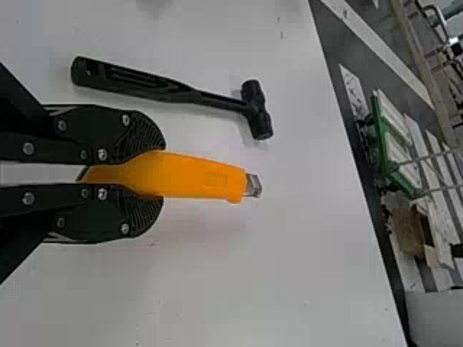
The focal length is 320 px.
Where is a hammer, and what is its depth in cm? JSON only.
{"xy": [99, 75], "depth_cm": 23.3}
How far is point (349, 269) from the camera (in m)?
0.41
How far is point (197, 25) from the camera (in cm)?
36.4
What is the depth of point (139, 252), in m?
0.22
